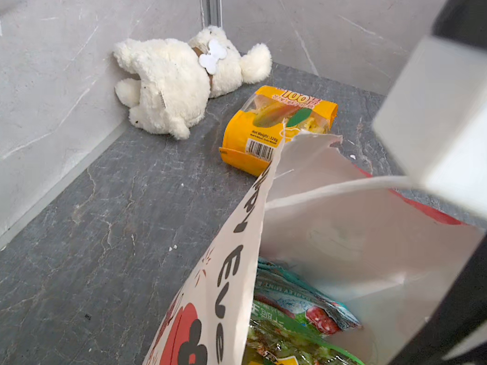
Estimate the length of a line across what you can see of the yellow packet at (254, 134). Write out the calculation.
Physical span ≈ 17.6 cm
Opposite edges: (221, 155), (314, 97)
Apparent span = √((314 − 221)² + (155 − 97)²) = 110 px
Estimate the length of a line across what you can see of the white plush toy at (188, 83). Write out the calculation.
Physical span ≈ 28.7 cm
Opposite edges: (117, 95), (270, 70)
Apparent span = √((270 − 117)² + (95 − 70)²) = 155 px
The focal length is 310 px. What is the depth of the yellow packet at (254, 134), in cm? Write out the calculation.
Distance from the camera = focal length × physical span ÷ apparent span = 310 × 17.6 ÷ 110 = 49.6 cm
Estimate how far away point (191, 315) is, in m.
0.137
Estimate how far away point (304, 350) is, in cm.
21.0
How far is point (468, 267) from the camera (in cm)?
11.3
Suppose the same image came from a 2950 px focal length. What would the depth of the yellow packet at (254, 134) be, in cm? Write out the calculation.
Distance from the camera = focal length × physical span ÷ apparent span = 2950 × 17.6 ÷ 110 = 472.0 cm
